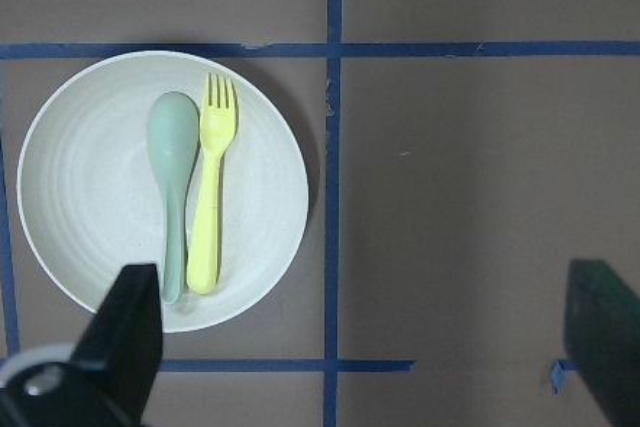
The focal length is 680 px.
**Sharing only one half of the picture, left or right, which half would mostly show the round off-white plate at 90,212?**
Left.

**Looking at a transparency of this image from the side where it reads correctly, is the round off-white plate at 90,212 to the right or left?**
Left.

